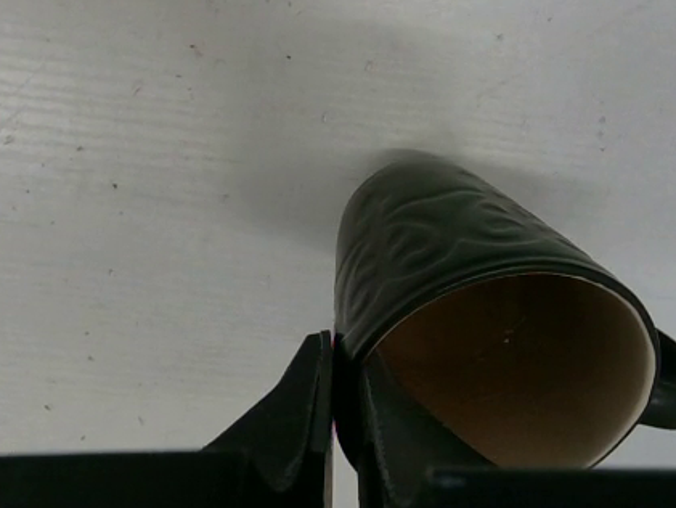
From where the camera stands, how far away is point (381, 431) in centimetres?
9.2

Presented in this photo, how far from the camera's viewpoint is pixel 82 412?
232 millimetres

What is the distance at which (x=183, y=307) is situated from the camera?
0.216m

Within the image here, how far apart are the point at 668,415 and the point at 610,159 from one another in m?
0.091

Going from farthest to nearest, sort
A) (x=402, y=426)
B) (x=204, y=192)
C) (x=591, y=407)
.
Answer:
(x=204, y=192) → (x=591, y=407) → (x=402, y=426)

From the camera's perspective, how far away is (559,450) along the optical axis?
0.150 m

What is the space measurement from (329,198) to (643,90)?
0.104m

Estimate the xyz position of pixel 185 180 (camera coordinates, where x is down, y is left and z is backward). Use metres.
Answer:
(-0.023, 0.047, -0.196)

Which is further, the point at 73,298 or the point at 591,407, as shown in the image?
the point at 73,298

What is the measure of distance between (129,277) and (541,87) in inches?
5.71

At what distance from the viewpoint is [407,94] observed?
0.624 ft

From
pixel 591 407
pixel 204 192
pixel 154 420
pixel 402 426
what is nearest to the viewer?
pixel 402 426

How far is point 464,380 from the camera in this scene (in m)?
0.173

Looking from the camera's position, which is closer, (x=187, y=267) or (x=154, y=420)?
(x=187, y=267)

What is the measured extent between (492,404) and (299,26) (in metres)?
0.117

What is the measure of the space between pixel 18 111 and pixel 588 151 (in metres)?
0.175

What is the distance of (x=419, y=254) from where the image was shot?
0.435 ft

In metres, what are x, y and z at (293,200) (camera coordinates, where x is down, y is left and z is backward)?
(-0.017, 0.014, -0.202)

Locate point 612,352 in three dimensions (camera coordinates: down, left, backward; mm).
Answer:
(23, -65, -147)

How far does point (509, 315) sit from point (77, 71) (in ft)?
0.462

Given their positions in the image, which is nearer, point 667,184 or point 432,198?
point 432,198

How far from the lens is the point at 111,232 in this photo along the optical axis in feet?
0.662

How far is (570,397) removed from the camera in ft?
0.507
